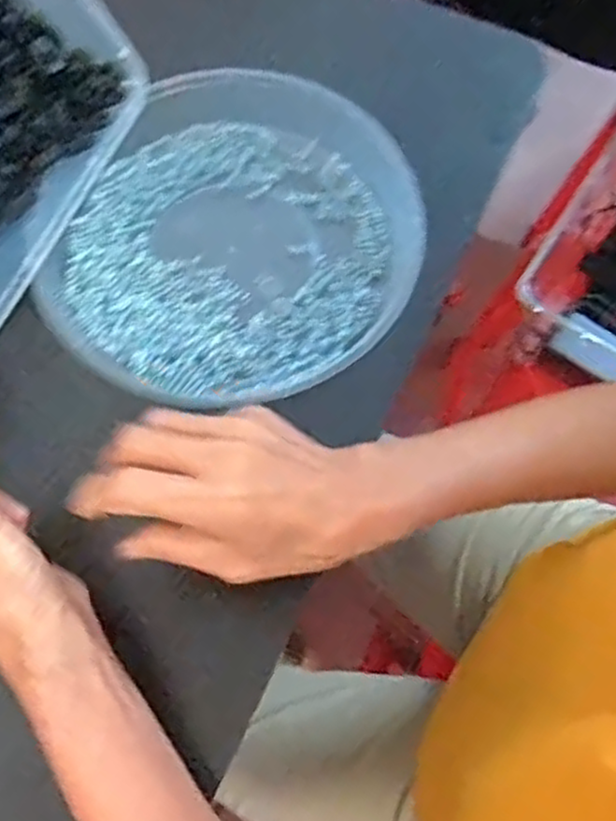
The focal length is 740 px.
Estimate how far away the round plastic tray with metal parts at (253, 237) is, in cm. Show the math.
Endpoints: (37, 274), (419, 272)
Actual size: about 24.1 cm
Size in the image = sqrt((419 - 37)^2 + (274 - 272)^2) = 382 px
Depth = focal length * actual size / size in the image = 740 * 24.1 / 382 = 46.7 cm
